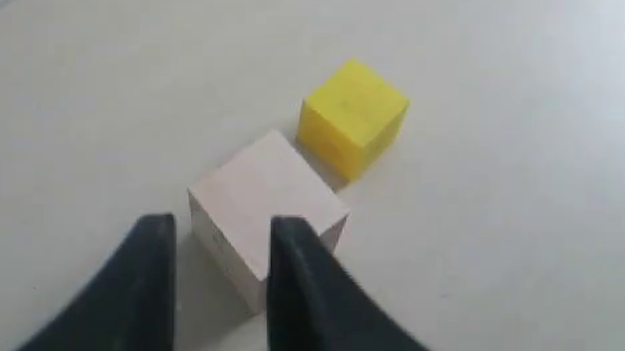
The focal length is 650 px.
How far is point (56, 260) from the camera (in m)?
0.505
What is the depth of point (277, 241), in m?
0.105
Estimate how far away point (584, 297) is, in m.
0.487
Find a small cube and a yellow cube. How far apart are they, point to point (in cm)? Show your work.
Small cube: pixel (267, 182), depth ≈ 45.2 cm
Yellow cube: pixel (352, 115), depth ≈ 50.3 cm
Difference across the image ≈ 8.2 cm
Depth difference = 50.3 − 45.2 = 5.1 cm
Total distance = √(difference across the image² + depth difference²) = √(8.2² + 5.1²) = 9.7 cm
